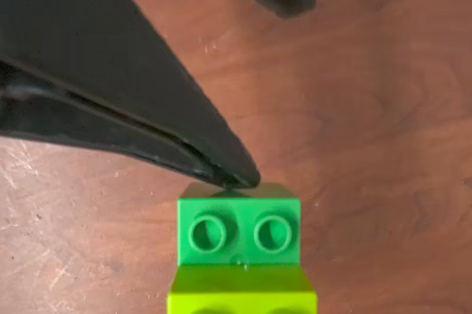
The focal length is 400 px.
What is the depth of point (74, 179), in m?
0.231
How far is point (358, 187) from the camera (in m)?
0.240
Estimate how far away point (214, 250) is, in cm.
10.0
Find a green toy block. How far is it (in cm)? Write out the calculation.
Location: (234, 227)
Edge pixels: (178, 223), (300, 223)
Size in the image = 300 − 178 = 122 px
Actual size ≈ 3.1 cm
Distance = focal length × actual size / size in the image = 400 × 3.1 / 122 = 10.2 cm
